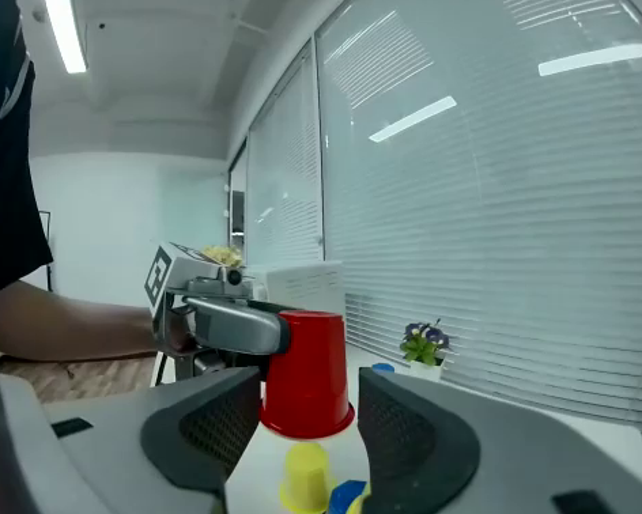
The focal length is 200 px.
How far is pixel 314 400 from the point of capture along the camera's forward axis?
0.105 metres

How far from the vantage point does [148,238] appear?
6.281 feet

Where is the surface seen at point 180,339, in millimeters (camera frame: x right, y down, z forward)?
(-125, 73, 152)

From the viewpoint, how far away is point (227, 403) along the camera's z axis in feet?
0.213

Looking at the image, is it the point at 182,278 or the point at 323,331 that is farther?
the point at 182,278

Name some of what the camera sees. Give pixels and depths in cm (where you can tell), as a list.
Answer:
- small yellow cup (305,476)
- red cup (309,375): 10.9 cm

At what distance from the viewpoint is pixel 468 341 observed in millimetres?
391

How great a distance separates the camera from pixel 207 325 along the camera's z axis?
0.429ft

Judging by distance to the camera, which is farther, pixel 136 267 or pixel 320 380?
pixel 136 267

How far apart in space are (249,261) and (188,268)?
4.839 ft

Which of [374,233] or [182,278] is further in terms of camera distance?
[374,233]

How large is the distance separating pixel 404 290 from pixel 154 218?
8.671 feet

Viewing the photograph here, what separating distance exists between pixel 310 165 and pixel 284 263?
19.96 inches

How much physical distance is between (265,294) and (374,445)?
0.412m

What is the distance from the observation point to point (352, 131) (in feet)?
2.203

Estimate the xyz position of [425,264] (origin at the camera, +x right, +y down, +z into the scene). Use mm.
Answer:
(262, 17, 490)

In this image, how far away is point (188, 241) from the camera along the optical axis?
2155mm

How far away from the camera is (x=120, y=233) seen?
68.69 inches
